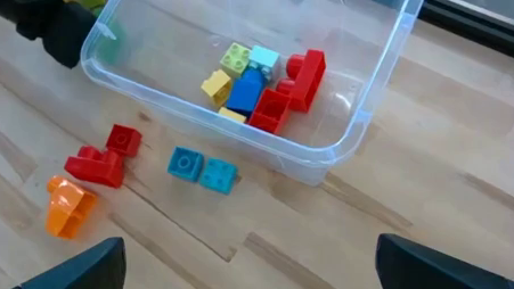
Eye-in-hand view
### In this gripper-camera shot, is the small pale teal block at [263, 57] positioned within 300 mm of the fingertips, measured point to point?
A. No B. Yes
A. No

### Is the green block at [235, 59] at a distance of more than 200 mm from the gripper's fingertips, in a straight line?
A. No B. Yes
B. Yes

